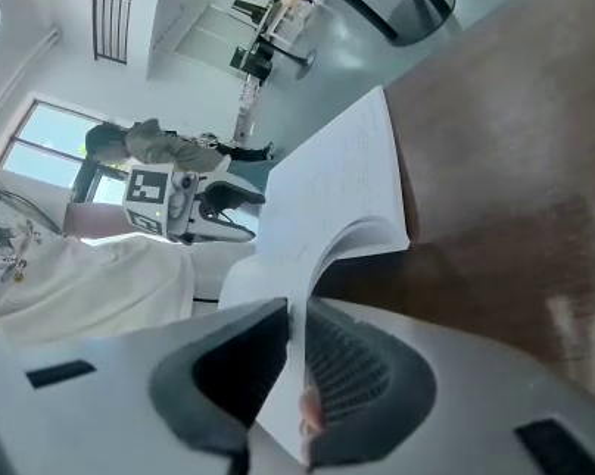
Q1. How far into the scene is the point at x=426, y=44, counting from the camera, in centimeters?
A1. Around 91.4 cm.

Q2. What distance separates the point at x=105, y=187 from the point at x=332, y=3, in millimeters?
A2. 4814 mm or so.

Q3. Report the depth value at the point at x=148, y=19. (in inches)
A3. I'd say 91.6 in.

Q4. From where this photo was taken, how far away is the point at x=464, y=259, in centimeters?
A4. It's about 13.2 cm away.

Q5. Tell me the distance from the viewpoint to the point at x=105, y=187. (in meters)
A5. Its depth is about 3.202 m.

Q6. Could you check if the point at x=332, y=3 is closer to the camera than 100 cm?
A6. no

